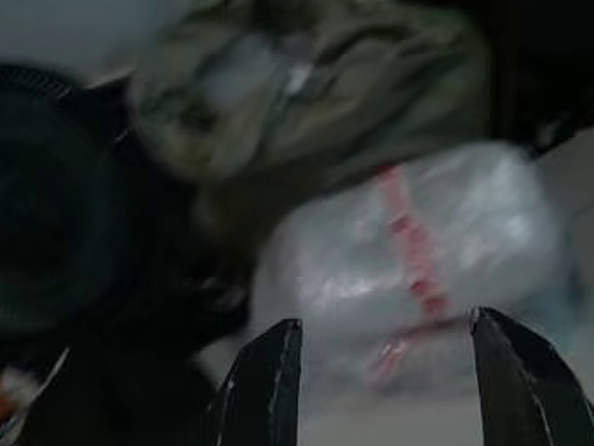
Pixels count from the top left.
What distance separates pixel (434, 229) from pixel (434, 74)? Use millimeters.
274 millimeters
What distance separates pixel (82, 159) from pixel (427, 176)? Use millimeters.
467 millimeters
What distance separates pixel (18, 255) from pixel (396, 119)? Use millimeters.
560 millimeters
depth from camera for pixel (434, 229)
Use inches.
37.5 inches
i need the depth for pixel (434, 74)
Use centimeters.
109.0 centimeters
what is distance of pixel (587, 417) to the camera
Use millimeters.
78 millimeters
